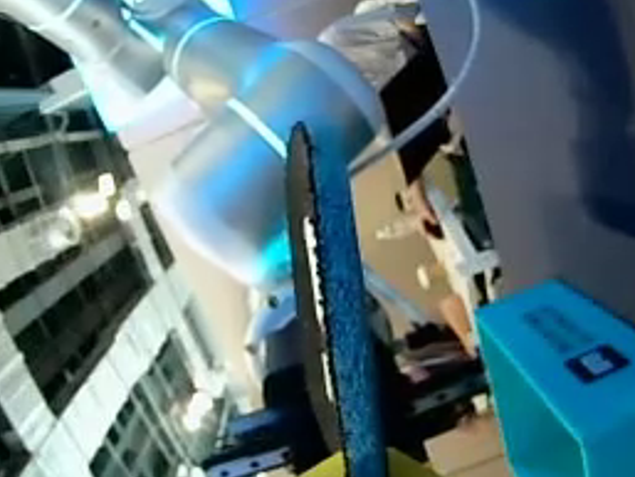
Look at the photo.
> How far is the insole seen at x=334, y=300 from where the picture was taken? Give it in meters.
0.087
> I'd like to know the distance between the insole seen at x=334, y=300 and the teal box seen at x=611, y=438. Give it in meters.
0.399
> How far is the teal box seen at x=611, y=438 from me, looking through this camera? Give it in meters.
0.364
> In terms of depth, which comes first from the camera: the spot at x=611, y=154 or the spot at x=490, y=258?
spot at x=611, y=154
